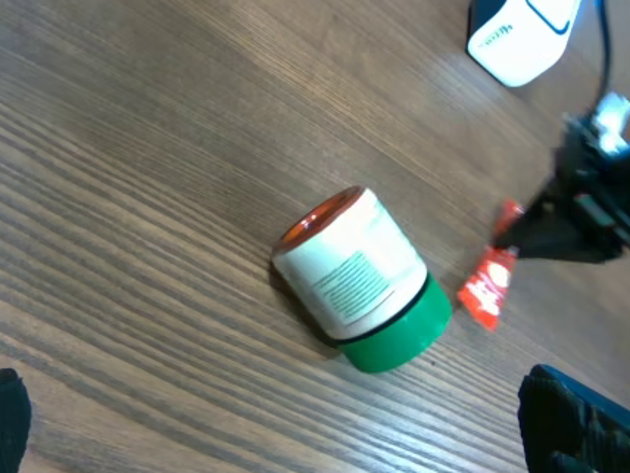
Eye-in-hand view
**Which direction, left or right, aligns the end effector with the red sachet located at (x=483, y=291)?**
right

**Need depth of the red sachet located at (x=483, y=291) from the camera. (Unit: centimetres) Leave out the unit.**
35.5

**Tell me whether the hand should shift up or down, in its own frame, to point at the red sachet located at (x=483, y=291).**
down

